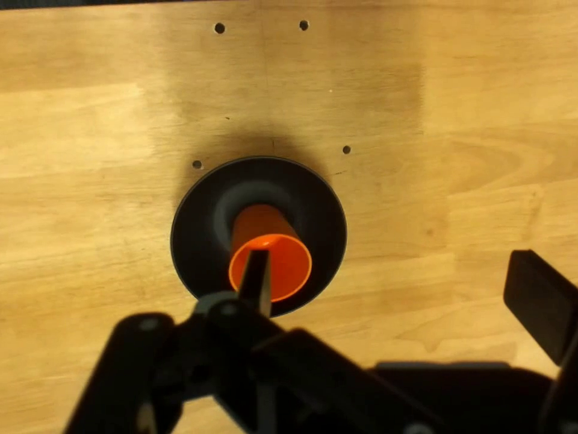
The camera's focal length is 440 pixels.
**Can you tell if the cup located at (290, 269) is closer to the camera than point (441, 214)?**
Yes

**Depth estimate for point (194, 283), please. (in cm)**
Around 46.1 centimetres

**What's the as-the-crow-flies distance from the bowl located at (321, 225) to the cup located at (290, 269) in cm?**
Around 7.1 centimetres

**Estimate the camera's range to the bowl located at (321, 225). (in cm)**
Around 47.5 centimetres

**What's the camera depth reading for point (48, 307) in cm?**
Around 50.5 centimetres

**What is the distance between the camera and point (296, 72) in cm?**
Around 45.7 centimetres

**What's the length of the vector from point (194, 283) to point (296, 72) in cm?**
Around 24.2 centimetres

